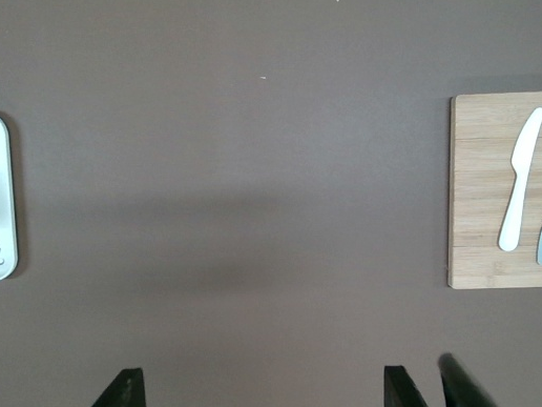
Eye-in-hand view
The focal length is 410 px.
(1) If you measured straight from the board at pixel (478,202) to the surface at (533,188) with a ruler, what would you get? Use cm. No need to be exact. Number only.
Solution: 7
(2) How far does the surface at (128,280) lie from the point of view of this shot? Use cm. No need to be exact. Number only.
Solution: 54
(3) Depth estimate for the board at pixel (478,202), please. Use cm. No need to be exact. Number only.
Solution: 49
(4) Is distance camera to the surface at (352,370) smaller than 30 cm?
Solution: No.
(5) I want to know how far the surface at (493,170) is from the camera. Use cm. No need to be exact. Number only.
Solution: 49
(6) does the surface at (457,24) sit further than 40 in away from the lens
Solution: No.
